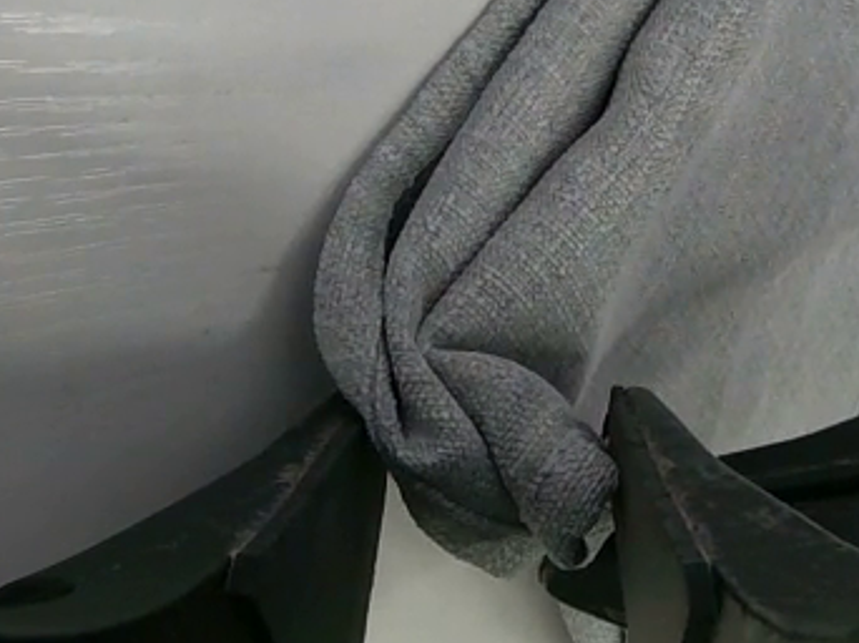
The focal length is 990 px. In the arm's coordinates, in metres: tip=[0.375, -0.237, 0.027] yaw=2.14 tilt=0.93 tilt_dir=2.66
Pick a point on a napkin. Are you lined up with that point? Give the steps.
Napkin: pixel (729, 156)
Where the gripper would land, going straight down: (496, 402)
Error right in the picture ≈ 0.075 m
Error up in the picture ≈ 0.017 m
Picture right, in the arm's axes = (cos(yaw), sin(yaw)) = (cos(2.14), sin(2.14)) = (-0.539, 0.842)
Picture up, in the arm's axes = (-sin(yaw), cos(yaw)) = (-0.842, -0.539)
Move = error right × picture right + error up × picture up = 0.075 × (-0.539, 0.842) + 0.017 × (-0.842, -0.539) = (-0.055, 0.054) m
Target = tip + move = (0.375, -0.237) + (-0.055, 0.054) = (0.320, -0.183) m
Distance to move = √((-0.055)² + 0.054²) = 0.077 m
Lined up (within 0.02 m)? 0.077 ≥ 0.02, so no
